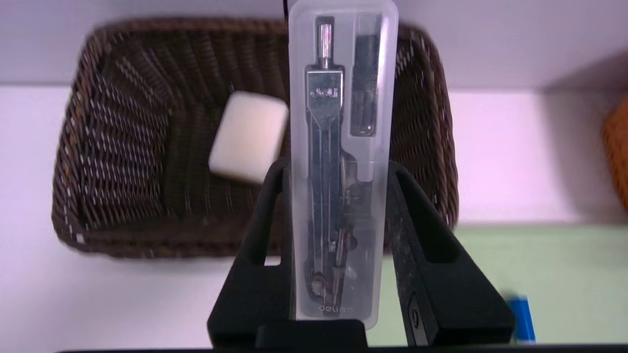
### How far does the camera sit from the white block?
[1] 8 in [2] 12 in
2

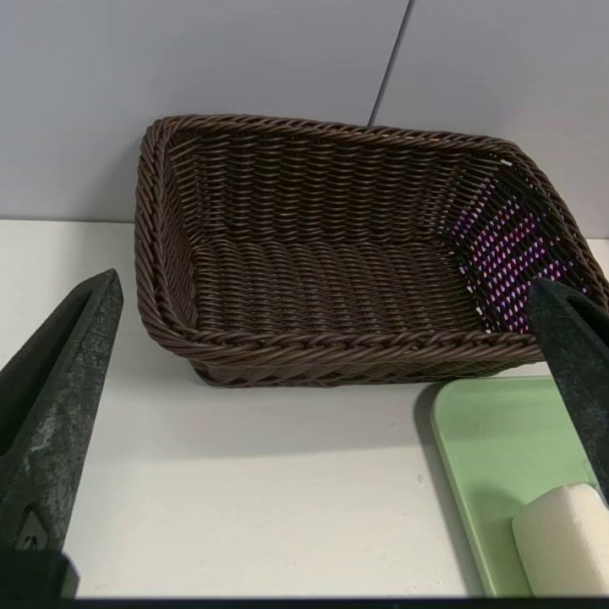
### How far does the camera sit from the green tray?
[1] 25 in [2] 42 in [3] 15 in [4] 72 in
3

